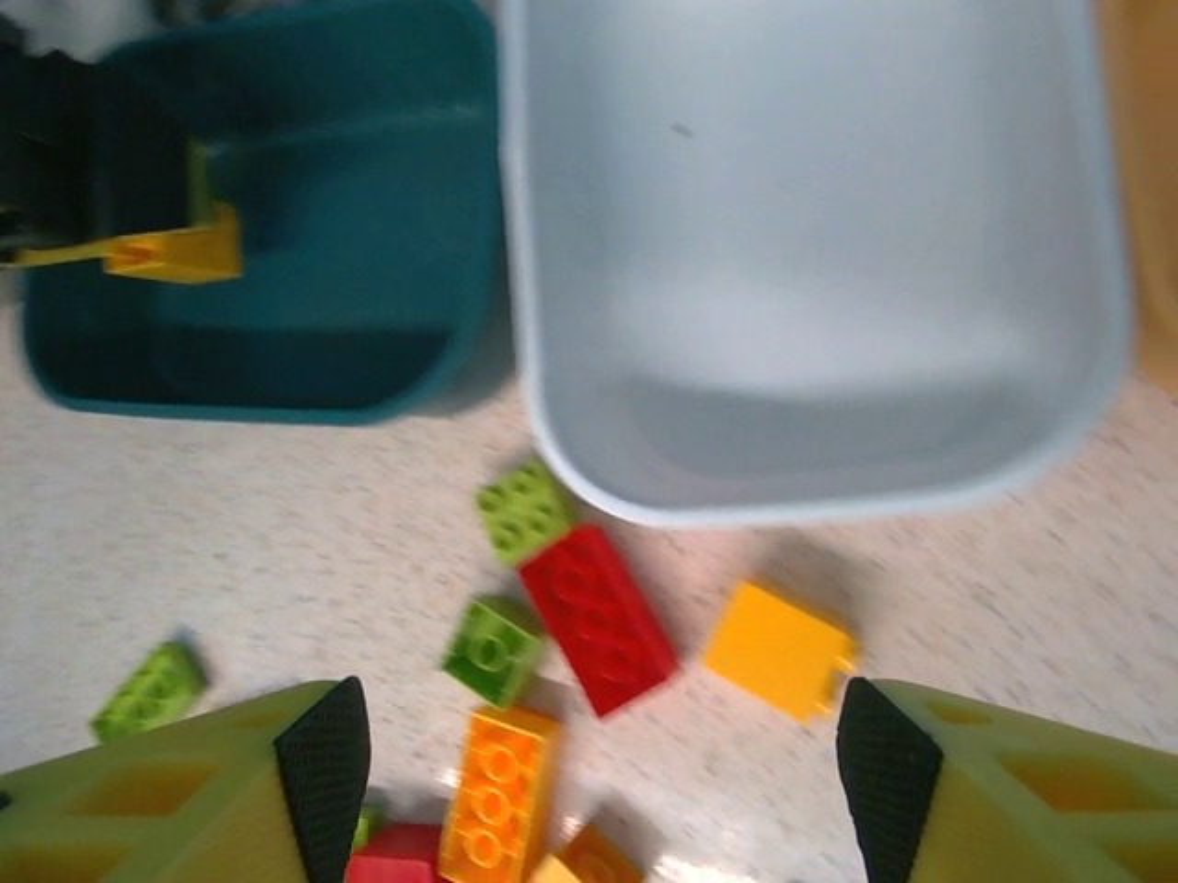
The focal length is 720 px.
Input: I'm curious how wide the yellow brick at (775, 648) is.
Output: 4.0 cm.
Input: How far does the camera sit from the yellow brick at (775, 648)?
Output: 22.7 cm.
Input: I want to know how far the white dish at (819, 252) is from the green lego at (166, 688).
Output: 35.4 cm.
